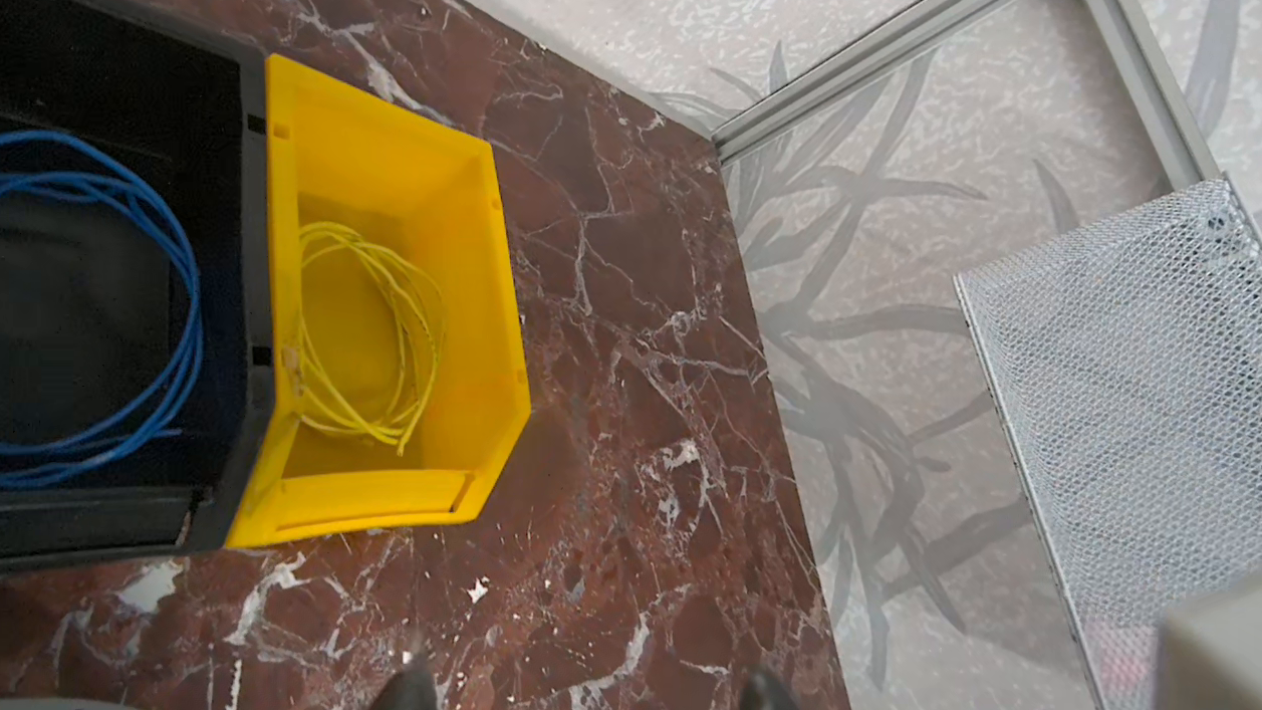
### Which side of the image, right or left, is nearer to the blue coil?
left

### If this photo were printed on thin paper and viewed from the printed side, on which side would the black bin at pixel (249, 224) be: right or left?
left

